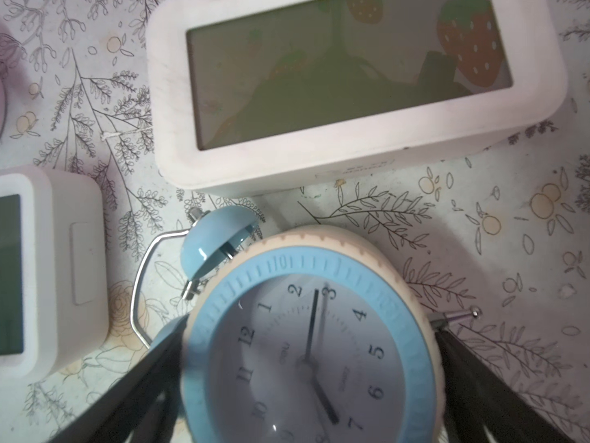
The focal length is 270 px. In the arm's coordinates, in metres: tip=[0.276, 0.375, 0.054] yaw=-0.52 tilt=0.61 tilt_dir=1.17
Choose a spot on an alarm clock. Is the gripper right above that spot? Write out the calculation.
Alarm clock: at (344, 66)
Where the gripper would land: (317, 318)
Error right in the image ≈ 0.012 m
Error up in the image ≈ 0.091 m
Image right, in the arm's axes = (cos(yaw), sin(yaw)) = (cos(-0.52), sin(-0.52)) = (0.868, -0.497)
Image up, in the arm's axes = (-sin(yaw), cos(yaw)) = (0.497, 0.868)
Move = error right × image right + error up × image up = 0.012 × (0.868, -0.497) + 0.091 × (0.497, 0.868) = (0.056, 0.073) m
Goal = tip + move = (0.276, 0.375) + (0.056, 0.073) = (0.332, 0.448) m
Distance to move = √(0.056² + 0.073²) = 0.092 m
Lined up (within 0.02 m)? 0.092 ≥ 0.02, so no
